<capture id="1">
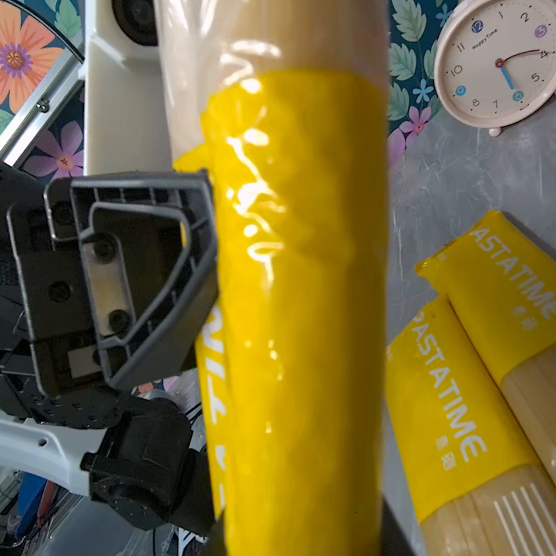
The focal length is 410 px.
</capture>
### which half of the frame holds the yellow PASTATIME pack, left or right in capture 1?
Right.

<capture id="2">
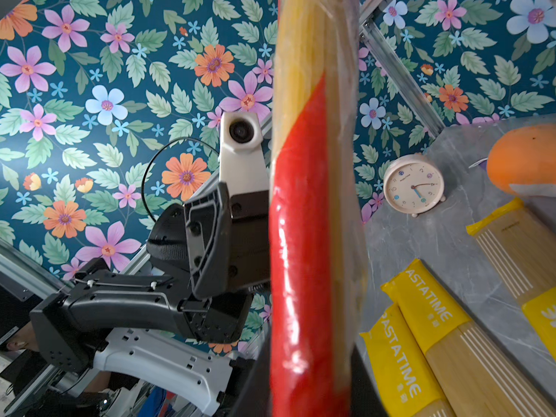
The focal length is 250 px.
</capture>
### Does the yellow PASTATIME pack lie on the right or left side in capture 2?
Right.

